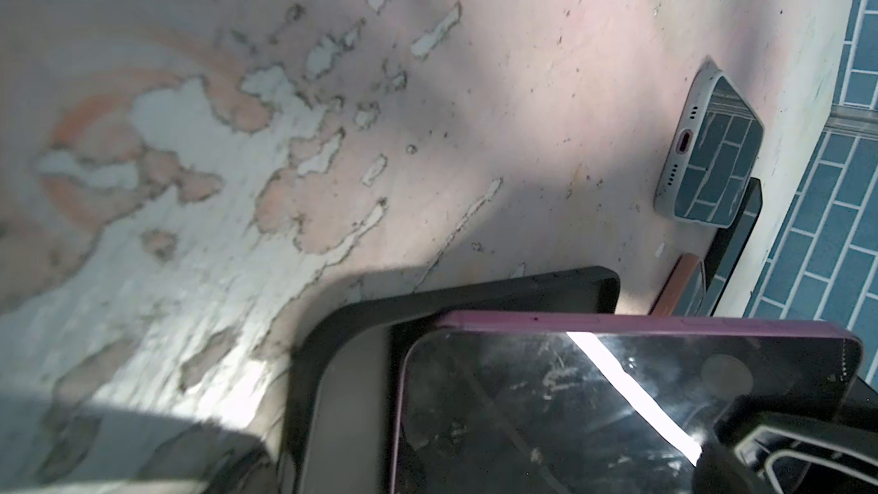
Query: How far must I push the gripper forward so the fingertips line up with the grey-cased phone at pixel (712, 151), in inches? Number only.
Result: 6.5
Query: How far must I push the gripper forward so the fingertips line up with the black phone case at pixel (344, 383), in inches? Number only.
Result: 0.6
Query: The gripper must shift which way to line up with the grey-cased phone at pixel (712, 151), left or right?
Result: right
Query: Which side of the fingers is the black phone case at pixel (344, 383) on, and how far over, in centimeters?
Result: 3.3 left
